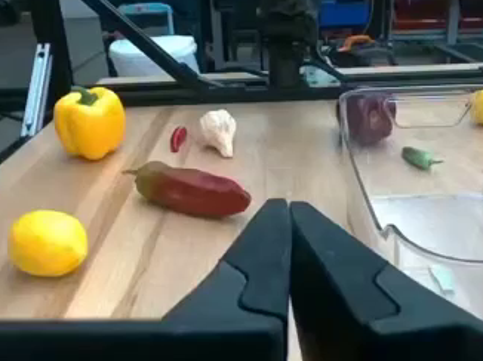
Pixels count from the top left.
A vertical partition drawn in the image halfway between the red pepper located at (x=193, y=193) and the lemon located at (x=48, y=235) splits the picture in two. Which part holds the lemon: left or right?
left
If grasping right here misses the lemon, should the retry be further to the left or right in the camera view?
left
